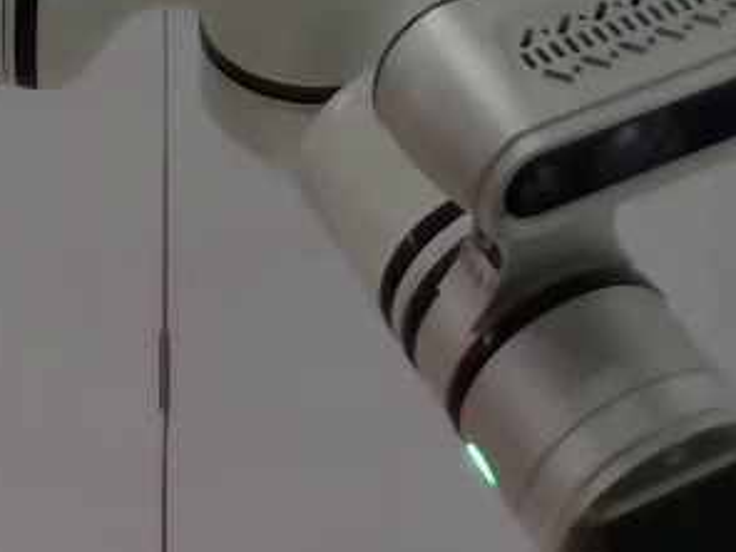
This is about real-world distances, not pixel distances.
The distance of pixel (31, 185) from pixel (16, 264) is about 0.043 meters.
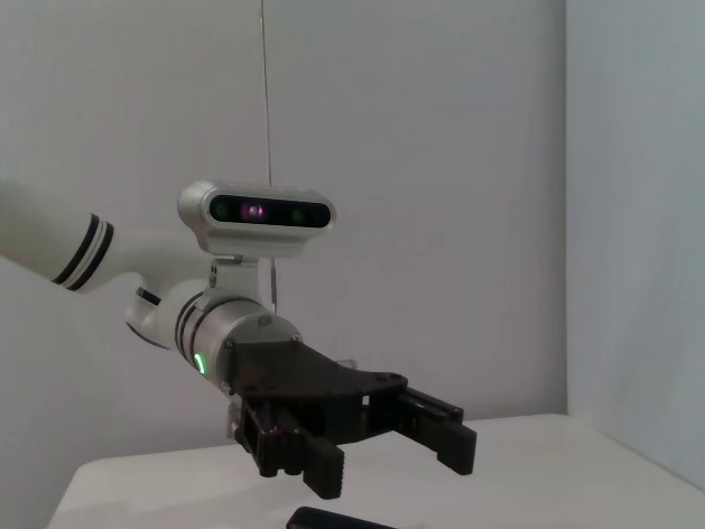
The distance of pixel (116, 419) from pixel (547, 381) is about 0.552 meters.
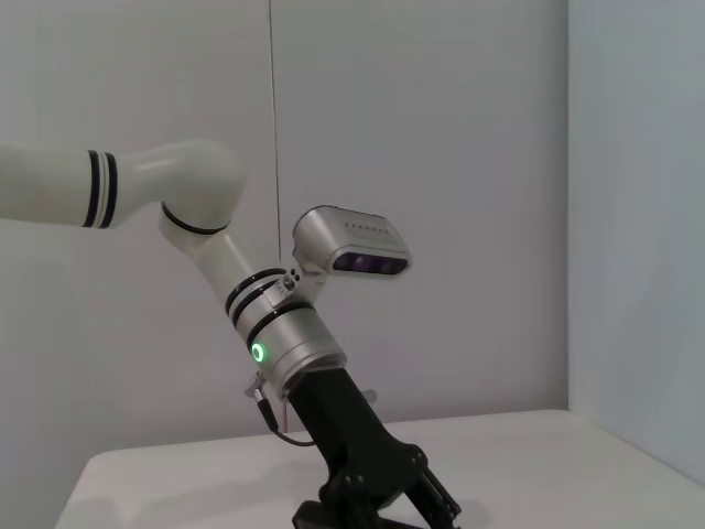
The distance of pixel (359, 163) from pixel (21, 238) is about 0.401 meters.
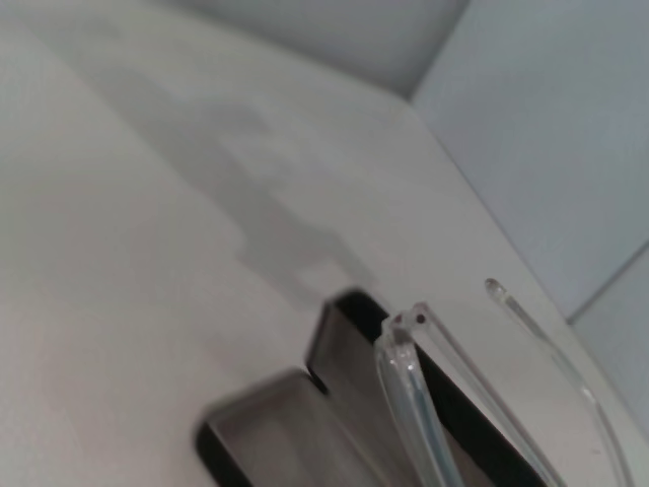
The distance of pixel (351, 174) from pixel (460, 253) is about 0.105 meters.
